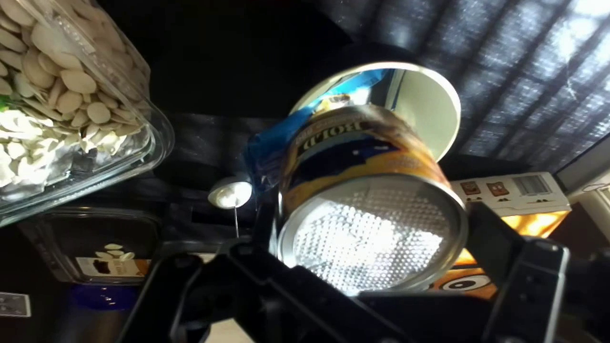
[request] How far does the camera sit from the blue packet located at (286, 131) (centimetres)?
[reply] Around 19.2cm.
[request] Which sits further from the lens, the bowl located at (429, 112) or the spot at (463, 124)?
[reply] That's the spot at (463, 124).
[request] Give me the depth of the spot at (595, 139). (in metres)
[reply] Approximately 0.349m.
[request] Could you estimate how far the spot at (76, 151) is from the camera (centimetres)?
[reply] I'd say 23.2cm.
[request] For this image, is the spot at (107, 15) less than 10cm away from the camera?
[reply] No.
